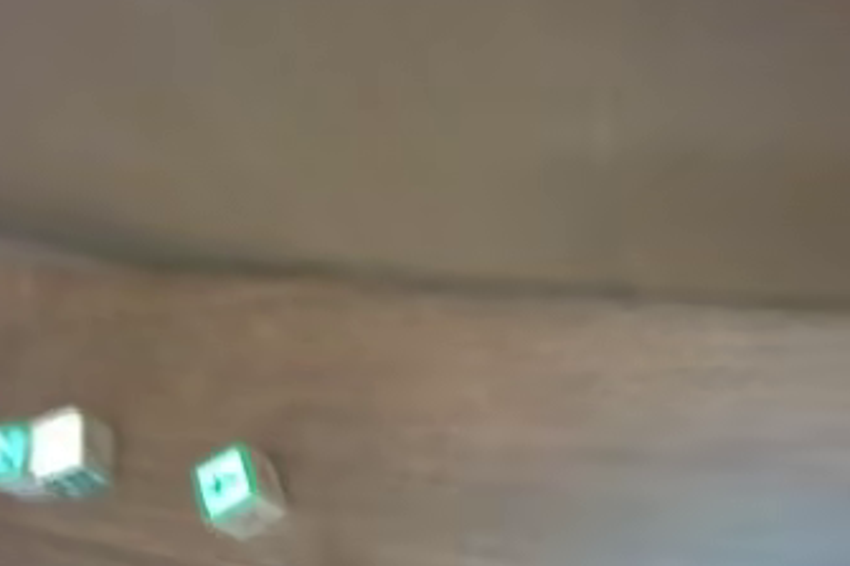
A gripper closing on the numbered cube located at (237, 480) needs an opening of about 39 mm.
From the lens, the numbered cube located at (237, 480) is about 386 mm away.
